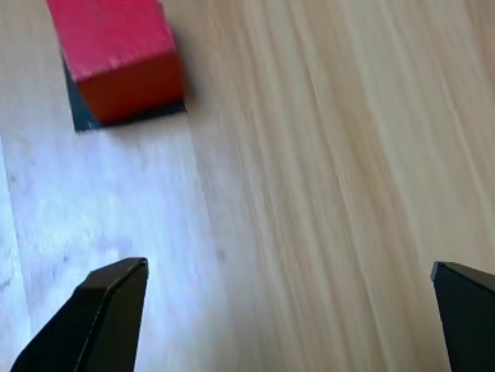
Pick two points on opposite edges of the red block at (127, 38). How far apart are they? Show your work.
True span ≈ 3.9 cm
Edge pixels: (65, 58), (167, 26)
Span in the image = √((167 - 65)² + (58 - 26)²) = 107 px
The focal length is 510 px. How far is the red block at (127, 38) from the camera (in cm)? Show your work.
Distance from the camera = focal length × true span / span in the image = 510 × 3.9 / 107 = 18.6 cm
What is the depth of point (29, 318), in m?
0.202
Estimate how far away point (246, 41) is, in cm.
22.6
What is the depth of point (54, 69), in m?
0.221
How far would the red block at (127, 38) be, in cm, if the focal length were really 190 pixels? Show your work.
Distance from the camera = focal length × true span / span in the image = 190 × 3.9 / 107 = 6.9 cm
